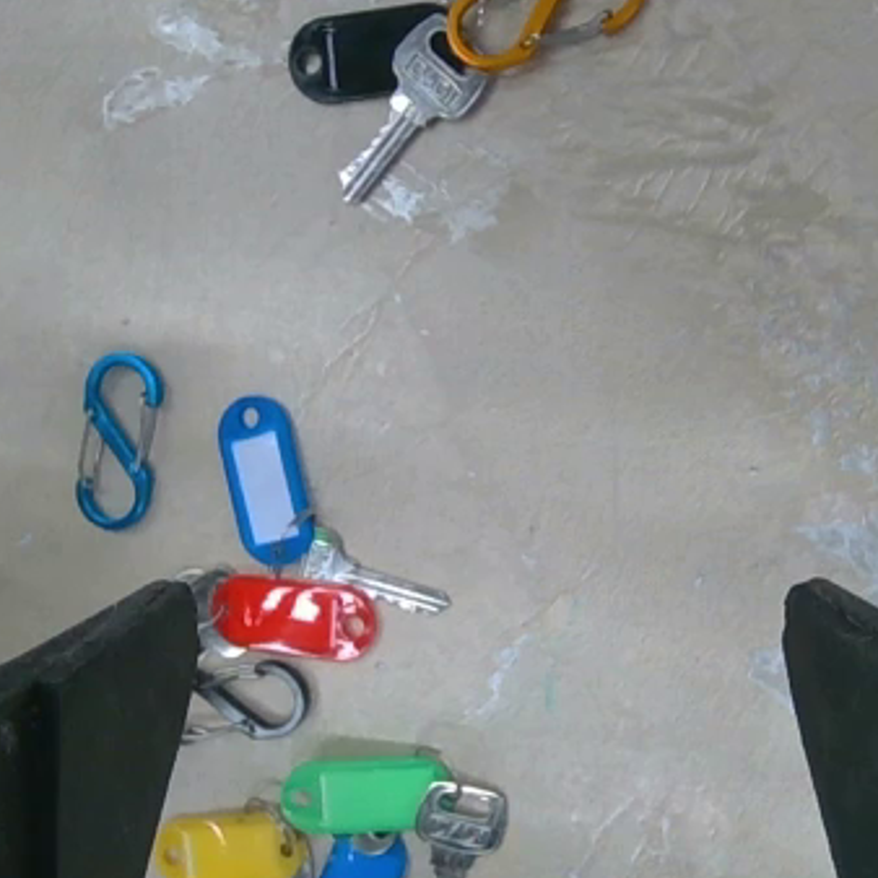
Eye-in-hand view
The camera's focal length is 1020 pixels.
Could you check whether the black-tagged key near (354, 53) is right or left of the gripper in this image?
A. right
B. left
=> B.
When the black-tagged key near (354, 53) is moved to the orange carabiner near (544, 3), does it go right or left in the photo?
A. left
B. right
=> B.
